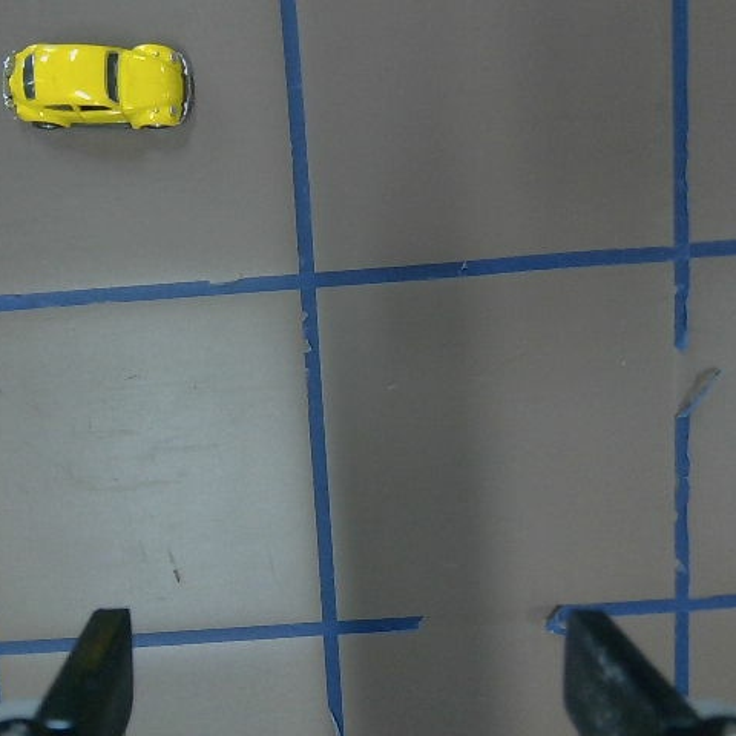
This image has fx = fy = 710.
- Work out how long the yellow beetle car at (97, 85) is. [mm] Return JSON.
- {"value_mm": 112}
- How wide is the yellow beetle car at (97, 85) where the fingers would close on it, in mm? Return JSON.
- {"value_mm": 45}
